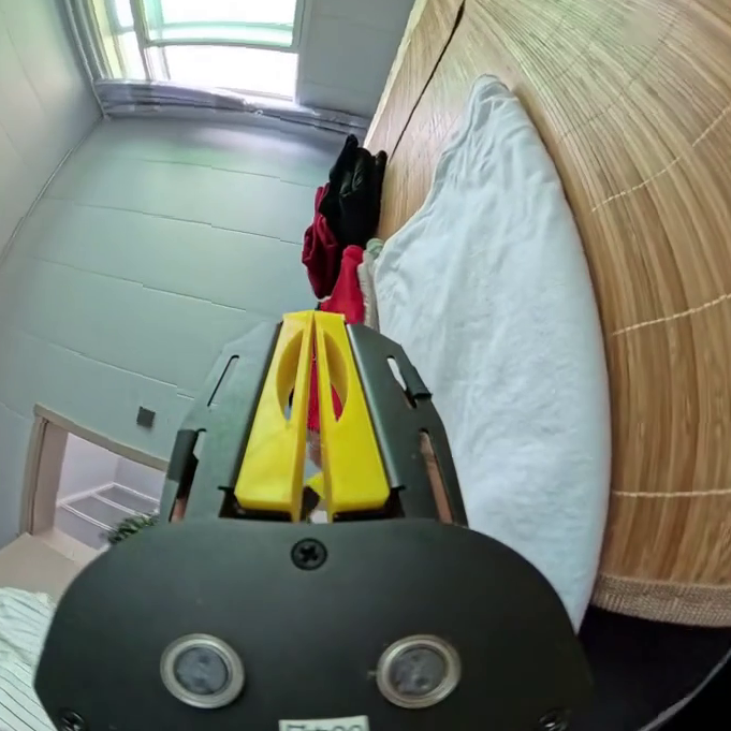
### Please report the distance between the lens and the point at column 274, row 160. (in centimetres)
It's 229 cm away.

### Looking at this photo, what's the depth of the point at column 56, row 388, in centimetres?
It's about 160 cm away.

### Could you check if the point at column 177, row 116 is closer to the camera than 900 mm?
No

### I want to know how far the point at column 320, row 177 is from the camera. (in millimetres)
The camera is 2383 mm from the point at column 320, row 177.

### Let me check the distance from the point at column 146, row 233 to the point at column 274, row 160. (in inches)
Somewhere around 53 in.

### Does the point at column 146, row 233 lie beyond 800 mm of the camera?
Yes

